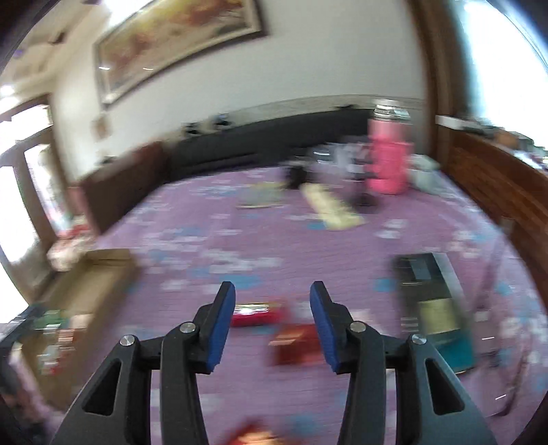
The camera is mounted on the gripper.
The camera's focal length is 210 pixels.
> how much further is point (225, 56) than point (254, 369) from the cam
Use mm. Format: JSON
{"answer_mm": 1056}
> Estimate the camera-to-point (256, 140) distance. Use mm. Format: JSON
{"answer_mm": 1364}
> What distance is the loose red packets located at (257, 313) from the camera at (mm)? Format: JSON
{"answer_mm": 199}
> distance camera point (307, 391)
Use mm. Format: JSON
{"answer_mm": 136}
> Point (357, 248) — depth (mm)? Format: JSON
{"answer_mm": 269}
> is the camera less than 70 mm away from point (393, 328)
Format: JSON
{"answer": false}
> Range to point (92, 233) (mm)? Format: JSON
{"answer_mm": 1058}
